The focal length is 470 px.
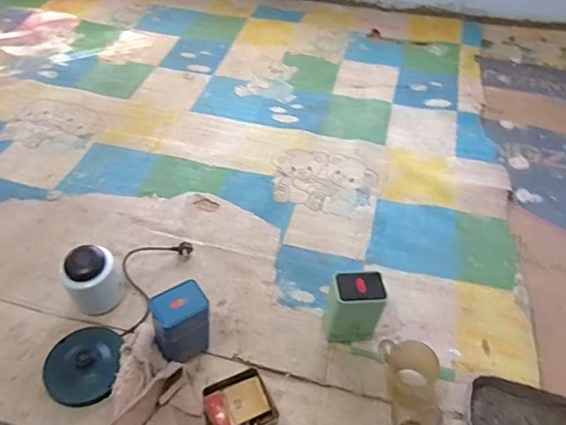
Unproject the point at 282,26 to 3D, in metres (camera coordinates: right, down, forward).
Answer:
(-0.002, -0.662, 1.662)

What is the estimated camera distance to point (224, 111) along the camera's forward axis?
53.00 inches

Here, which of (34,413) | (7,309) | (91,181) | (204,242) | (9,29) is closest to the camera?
(34,413)

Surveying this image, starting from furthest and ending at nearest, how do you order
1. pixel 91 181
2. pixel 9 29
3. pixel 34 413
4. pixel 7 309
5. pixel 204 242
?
pixel 9 29, pixel 91 181, pixel 204 242, pixel 7 309, pixel 34 413

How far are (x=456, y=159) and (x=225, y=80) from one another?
71.5cm

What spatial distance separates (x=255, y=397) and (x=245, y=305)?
0.645ft

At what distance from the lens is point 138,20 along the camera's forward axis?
5.417ft

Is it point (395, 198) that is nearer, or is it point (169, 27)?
point (395, 198)

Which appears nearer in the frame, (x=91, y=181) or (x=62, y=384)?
(x=62, y=384)

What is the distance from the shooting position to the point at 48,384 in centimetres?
78.4

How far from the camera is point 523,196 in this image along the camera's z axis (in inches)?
44.72

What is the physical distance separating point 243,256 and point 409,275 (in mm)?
345

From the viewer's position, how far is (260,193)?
3.680ft

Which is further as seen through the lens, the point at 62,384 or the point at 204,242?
the point at 204,242

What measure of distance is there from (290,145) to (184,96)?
0.370 m

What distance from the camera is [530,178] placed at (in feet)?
3.931

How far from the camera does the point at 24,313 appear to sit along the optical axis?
0.877m

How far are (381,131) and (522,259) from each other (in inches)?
19.09

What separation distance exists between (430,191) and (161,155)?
66.9 cm

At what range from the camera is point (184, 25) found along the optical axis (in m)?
1.649

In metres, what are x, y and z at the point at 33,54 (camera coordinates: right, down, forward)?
(-0.778, -0.492, 1.441)

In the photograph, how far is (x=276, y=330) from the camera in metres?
0.889

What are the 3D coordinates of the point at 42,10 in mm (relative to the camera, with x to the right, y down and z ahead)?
(-849, -712, 1630)
